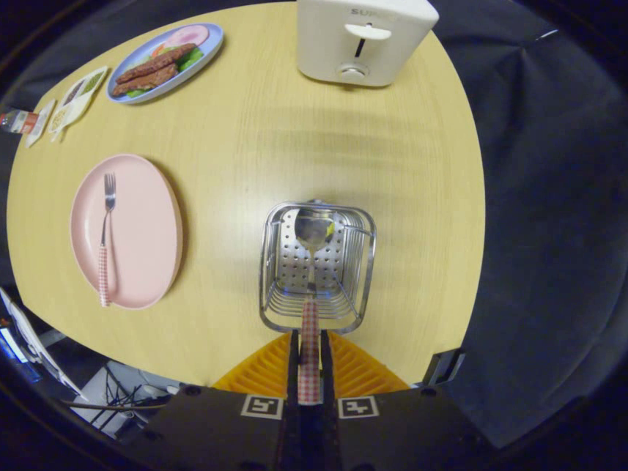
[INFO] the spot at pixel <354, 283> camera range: 0.244 m
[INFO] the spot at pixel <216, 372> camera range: 0.266 m
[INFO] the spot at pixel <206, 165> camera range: 0.244 m
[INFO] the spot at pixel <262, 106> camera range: 0.242 m
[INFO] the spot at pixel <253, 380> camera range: 0.082 m
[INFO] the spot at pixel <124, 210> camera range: 0.230 m
